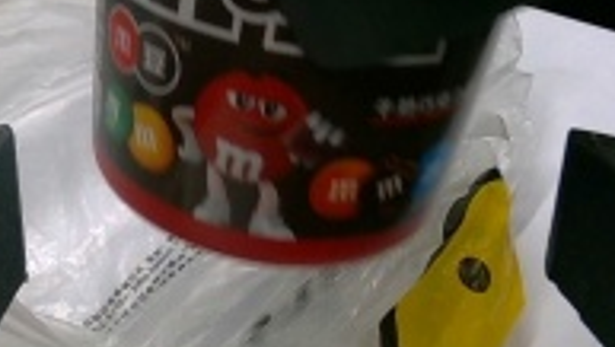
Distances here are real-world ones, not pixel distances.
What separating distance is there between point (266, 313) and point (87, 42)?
0.673ft

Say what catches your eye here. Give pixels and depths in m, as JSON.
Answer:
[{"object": "can", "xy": [246, 65], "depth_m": 0.073}]

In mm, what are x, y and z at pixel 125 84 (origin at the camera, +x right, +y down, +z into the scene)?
(-22, -11, 82)

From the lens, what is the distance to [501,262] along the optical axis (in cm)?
24.3

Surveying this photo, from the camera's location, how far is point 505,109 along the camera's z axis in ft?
0.997

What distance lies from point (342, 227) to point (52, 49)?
27.9cm

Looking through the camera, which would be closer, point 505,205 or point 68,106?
point 505,205

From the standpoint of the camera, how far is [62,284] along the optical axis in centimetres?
24.9

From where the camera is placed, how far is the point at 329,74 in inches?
2.90

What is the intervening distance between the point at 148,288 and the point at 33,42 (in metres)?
0.144

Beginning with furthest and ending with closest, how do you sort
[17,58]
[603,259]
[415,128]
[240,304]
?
[17,58] > [240,304] > [603,259] > [415,128]

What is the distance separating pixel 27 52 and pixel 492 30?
10.97 inches

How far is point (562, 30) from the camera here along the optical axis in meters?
0.426

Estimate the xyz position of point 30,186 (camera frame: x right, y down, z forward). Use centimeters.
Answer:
(-11.9, 0.6, 28.6)

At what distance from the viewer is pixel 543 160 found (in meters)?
0.328

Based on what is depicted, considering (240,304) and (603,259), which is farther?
(240,304)

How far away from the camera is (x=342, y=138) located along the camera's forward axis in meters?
0.079

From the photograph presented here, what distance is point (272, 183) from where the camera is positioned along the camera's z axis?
0.082m
